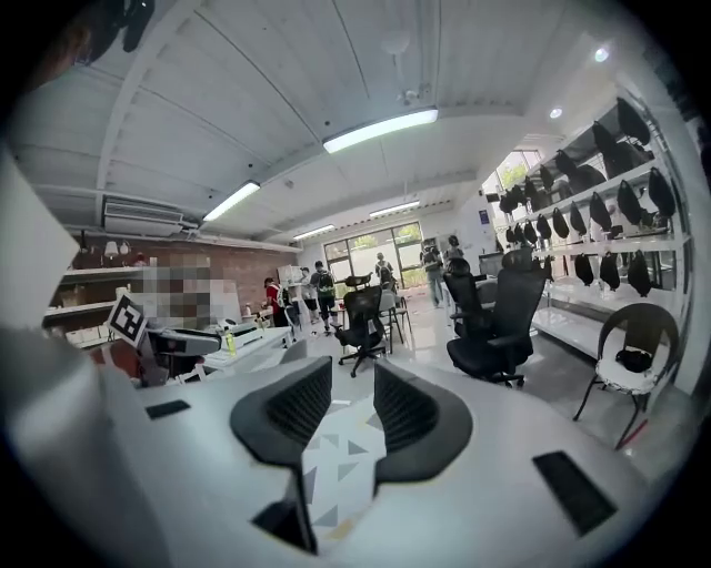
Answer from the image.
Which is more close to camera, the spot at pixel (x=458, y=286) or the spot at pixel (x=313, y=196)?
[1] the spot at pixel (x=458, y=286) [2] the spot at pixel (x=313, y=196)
[1]
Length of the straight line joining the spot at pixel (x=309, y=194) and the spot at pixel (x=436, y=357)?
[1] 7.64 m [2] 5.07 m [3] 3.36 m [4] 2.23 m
[3]
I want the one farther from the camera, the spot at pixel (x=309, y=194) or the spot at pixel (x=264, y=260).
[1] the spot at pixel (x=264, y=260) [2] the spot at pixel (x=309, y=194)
[1]
